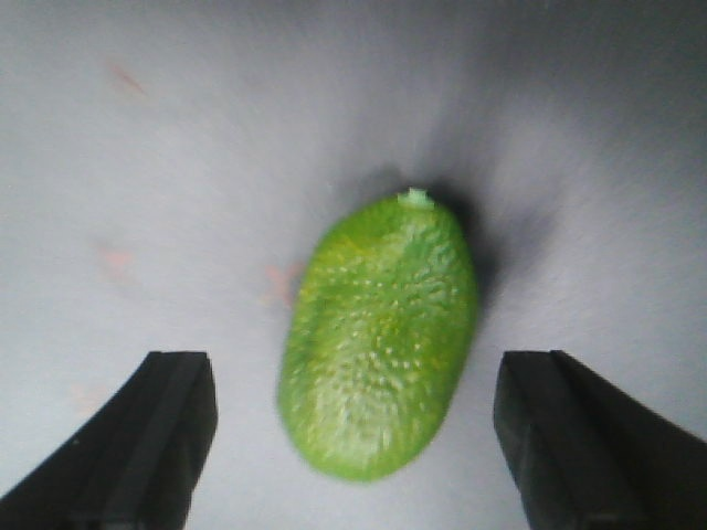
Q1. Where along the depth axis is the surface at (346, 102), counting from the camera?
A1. 15.0 cm

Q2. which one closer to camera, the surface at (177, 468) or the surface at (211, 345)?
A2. the surface at (177, 468)

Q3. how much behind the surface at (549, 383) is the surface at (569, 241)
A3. 5.3 cm

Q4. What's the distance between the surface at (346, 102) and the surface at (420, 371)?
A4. 7.5 cm

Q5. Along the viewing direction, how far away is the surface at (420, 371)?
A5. 13.4 cm

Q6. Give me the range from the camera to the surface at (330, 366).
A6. 13.9 cm

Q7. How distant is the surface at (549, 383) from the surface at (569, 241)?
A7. 6.4 cm

